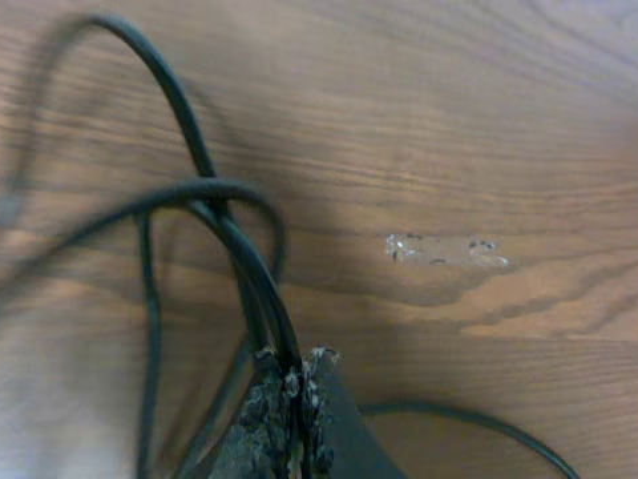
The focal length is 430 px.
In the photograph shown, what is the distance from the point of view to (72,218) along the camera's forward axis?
0.17 metres

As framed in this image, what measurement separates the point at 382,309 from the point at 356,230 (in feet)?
0.14

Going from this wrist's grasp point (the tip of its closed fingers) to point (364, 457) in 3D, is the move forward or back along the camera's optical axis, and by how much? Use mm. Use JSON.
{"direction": "back", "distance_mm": 37}

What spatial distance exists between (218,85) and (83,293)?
0.12m

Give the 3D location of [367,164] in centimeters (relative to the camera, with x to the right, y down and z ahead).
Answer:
(2.7, -4.2, 24.7)

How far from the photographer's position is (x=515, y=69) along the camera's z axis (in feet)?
1.10

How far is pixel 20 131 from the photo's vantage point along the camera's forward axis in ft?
0.57

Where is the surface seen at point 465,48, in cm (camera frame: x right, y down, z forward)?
(10.6, -13.9, 31.9)

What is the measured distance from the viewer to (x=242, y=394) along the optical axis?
0.587 ft

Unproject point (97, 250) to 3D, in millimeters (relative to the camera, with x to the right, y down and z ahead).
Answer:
(-92, 5, 173)

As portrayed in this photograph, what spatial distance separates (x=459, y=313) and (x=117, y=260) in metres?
0.17

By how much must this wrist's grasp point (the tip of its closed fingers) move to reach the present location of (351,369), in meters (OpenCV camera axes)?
(0.022, 0.026, 0.108)

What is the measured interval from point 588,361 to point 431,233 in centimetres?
12.3

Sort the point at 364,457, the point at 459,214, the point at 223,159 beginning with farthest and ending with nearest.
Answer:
1. the point at 459,214
2. the point at 223,159
3. the point at 364,457

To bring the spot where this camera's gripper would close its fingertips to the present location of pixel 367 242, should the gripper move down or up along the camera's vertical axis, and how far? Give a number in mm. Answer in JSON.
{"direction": "up", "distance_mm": 33}

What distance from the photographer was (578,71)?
0.37 meters

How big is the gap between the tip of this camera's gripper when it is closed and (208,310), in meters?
0.10

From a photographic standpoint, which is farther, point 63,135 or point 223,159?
point 223,159

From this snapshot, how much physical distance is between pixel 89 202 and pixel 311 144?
116mm

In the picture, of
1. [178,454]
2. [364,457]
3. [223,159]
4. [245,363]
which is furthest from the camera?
[223,159]

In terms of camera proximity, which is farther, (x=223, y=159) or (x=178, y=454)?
(x=223, y=159)

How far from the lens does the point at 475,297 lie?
0.25m

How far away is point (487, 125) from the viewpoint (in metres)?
0.30

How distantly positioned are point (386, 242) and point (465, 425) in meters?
0.10

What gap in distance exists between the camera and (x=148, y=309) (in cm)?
17.4

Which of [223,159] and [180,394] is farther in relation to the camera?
[223,159]

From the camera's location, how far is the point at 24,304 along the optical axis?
0.16 meters
